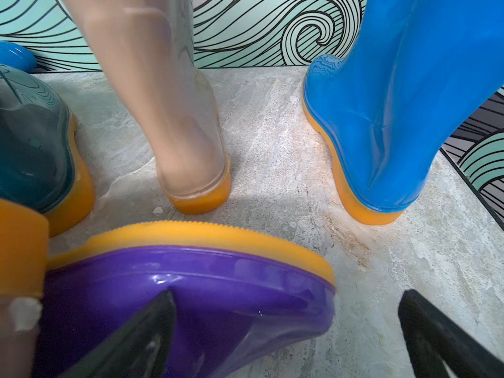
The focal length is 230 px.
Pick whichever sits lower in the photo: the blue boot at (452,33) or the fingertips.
the fingertips
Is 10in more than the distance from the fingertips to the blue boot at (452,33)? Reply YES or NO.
YES
